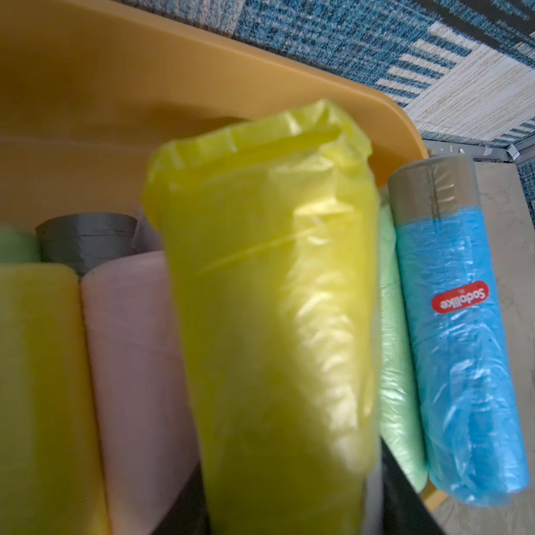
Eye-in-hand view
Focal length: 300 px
Q: Is the blue roll seen at (x=469, y=409) located on the left relative to the gripper in this image? Reply YES or NO.
A: NO
Q: Would you say the pink roll seen at (x=150, y=455) is left or right of the gripper?
A: Left, judging by the image.
Q: How far is the green roll seen at (x=400, y=405) from the end effector fingertips? (in cm) No need to be exact.
A: I estimate 7 cm.
Q: What is the forward (approach-axis) distance from the jaw tips to the blue roll seen at (x=469, y=409)? (in cm) No need to be exact.
A: That'd be 3 cm.
